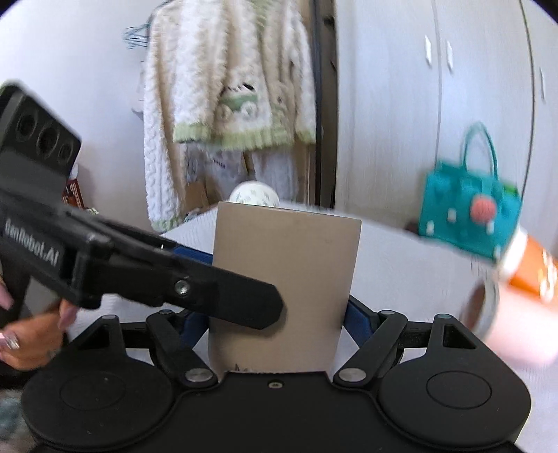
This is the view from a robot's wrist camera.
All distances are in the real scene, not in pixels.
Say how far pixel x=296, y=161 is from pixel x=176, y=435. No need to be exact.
around 1081 millimeters

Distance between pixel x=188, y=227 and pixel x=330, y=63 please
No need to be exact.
around 1070 millimeters

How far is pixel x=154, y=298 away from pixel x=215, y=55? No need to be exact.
around 689 millimeters

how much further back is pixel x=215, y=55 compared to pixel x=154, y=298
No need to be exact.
around 457 millimeters

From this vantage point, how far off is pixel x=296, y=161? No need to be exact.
around 1045 millimeters

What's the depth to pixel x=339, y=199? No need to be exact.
around 957 millimeters

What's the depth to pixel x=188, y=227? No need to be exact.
around 395 millimeters

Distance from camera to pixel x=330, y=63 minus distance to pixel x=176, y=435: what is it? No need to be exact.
around 939 millimeters

